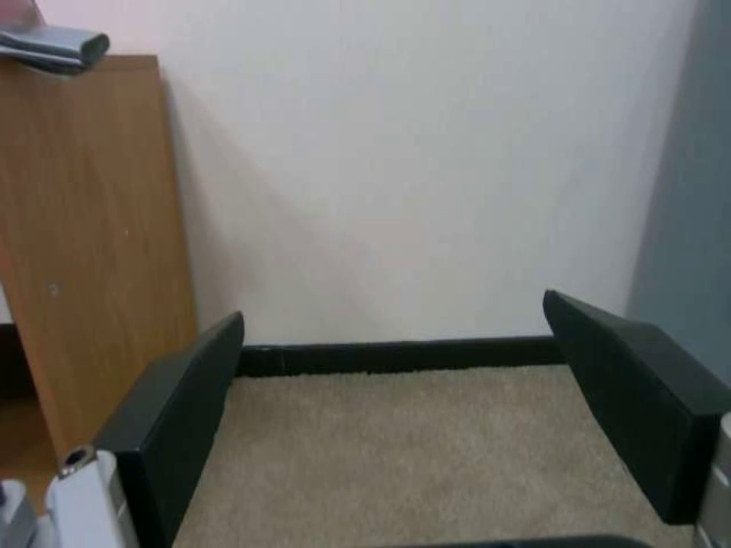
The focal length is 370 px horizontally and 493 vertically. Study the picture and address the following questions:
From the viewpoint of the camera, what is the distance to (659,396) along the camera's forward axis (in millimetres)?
76

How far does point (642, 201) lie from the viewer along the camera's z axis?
67.6cm

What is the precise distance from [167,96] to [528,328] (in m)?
0.723

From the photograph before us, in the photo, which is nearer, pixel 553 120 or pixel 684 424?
pixel 684 424

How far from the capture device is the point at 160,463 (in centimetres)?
7.5

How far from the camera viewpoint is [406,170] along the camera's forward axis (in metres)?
0.631

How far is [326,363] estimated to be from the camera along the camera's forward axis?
73.1cm

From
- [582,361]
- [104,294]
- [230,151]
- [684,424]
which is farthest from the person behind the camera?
[230,151]

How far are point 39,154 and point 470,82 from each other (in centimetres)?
55.7

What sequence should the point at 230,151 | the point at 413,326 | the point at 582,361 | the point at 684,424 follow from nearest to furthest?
the point at 684,424 → the point at 582,361 → the point at 230,151 → the point at 413,326

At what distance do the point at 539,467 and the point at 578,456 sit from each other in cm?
7.7

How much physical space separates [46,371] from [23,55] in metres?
0.205

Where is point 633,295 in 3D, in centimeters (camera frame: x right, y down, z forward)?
(53.8, 3.2, 72.8)

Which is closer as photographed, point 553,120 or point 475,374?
point 553,120

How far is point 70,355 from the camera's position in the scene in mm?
368

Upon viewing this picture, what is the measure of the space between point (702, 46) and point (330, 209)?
0.621 m

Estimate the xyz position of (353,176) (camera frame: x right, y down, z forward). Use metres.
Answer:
(-0.019, -0.126, 0.629)

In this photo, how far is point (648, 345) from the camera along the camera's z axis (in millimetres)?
85

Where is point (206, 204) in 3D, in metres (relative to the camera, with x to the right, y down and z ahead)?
(-0.268, -0.090, 0.626)

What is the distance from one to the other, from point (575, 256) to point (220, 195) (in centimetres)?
65.7

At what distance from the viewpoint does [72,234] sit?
1.222 ft

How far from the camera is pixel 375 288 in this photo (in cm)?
69.6
